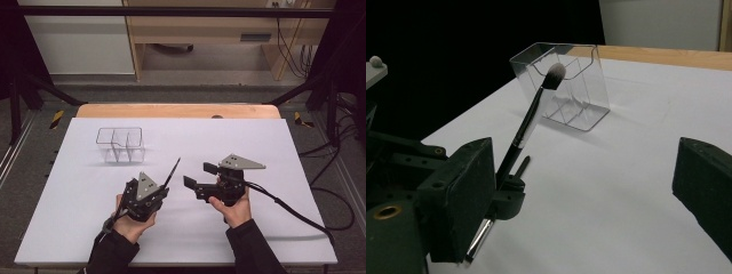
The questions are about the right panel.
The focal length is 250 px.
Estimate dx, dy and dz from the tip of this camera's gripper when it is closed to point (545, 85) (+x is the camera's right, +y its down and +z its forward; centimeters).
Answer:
(-1.7, -3.2, 1.1)

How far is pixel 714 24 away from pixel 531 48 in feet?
4.143

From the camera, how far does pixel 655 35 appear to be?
4.755 feet

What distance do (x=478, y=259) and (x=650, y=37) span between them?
1581mm

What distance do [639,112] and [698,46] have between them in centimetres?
129.3

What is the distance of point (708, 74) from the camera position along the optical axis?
0.352 m

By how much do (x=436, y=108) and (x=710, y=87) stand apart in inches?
36.29

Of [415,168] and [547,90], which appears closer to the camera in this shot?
[547,90]

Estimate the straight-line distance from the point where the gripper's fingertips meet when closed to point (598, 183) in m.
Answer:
0.173

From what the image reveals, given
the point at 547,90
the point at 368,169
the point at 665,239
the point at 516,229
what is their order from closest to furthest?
1. the point at 547,90
2. the point at 368,169
3. the point at 665,239
4. the point at 516,229

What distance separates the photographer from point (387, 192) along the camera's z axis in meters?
0.153

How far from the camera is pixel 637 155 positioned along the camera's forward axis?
0.931 feet

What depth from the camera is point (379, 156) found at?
164mm

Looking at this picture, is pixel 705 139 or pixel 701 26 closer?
pixel 705 139

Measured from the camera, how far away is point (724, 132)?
0.266 metres

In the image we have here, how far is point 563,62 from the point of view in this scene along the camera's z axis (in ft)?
1.180

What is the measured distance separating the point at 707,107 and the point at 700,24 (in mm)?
1238

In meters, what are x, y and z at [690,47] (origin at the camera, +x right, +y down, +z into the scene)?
(0.800, -0.509, 1.356)

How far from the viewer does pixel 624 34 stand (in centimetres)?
157.4

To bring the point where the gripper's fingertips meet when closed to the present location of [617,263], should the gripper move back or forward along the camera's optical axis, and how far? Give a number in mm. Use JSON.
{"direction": "forward", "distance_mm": 93}

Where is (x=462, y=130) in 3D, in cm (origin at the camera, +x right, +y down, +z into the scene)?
(-15.8, -1.2, 46.8)

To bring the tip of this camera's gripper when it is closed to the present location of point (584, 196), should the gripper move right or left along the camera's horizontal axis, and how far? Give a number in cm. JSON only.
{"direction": "right", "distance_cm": 2.4}

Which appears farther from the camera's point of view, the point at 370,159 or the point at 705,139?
the point at 705,139

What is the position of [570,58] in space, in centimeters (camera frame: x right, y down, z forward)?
(3.0, -11.1, 35.1)

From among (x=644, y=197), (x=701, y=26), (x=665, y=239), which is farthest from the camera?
(x=701, y=26)

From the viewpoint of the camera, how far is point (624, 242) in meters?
0.215

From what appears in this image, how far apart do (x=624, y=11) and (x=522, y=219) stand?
5.035 ft
